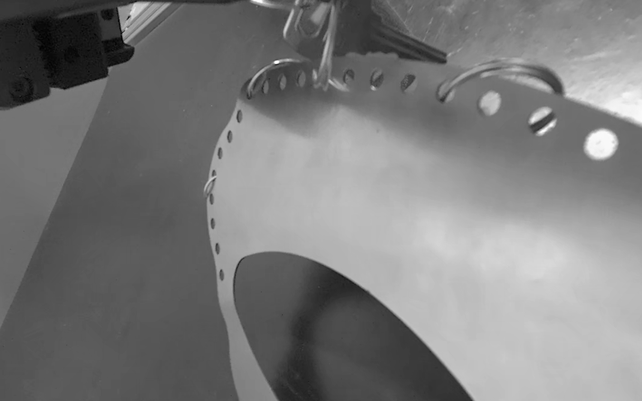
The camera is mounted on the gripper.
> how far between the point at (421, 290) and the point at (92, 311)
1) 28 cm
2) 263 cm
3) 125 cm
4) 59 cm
1)
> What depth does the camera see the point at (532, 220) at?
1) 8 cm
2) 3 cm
1)
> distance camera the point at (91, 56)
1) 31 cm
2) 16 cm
2)
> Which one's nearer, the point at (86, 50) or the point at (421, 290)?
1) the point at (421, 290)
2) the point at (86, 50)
1)
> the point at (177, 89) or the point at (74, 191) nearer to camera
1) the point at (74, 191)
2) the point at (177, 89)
2)
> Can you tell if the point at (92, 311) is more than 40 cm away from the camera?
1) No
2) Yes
1)
